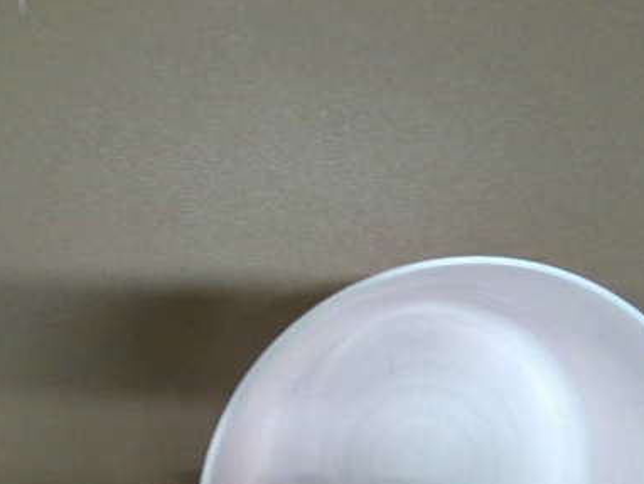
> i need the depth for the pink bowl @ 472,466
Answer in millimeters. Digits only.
185
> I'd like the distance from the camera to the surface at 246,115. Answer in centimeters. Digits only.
18.0
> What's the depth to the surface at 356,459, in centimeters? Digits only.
18.1
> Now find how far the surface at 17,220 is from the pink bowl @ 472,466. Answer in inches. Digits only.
5.7
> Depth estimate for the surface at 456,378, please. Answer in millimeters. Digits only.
183
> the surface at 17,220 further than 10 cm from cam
Yes.
